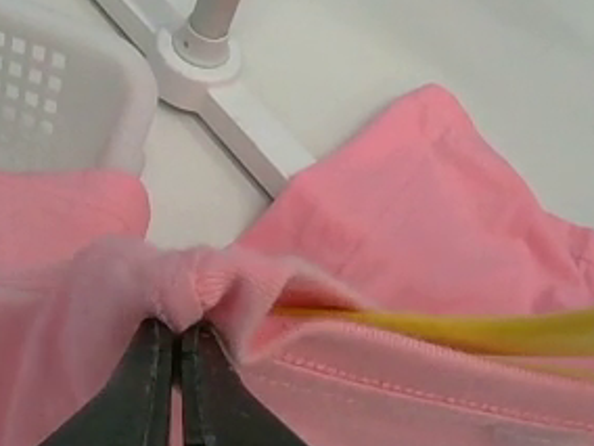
Which lies at the greater depth: the spot at 231,170 or the spot at 97,93?
=> the spot at 231,170
What depth would a depth sensor at the camera report for the spot at 316,350? In centimeters, please.
=> 15.1 cm
farther from camera: the spot at 436,405 or the spot at 243,271?
=> the spot at 436,405
how far away is the spot at 239,143 from the camera in this shot
In centimeters, please.
=> 48.9 cm
